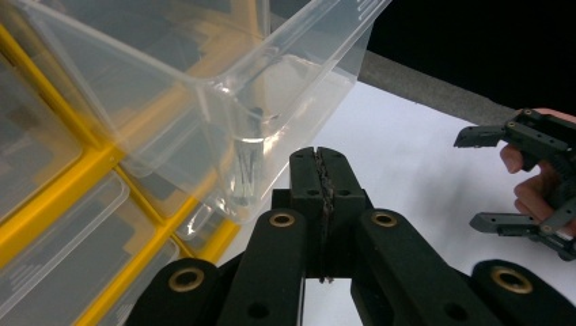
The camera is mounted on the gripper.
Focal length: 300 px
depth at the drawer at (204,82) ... 62 mm
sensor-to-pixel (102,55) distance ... 78 mm
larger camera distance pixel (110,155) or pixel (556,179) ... pixel (556,179)
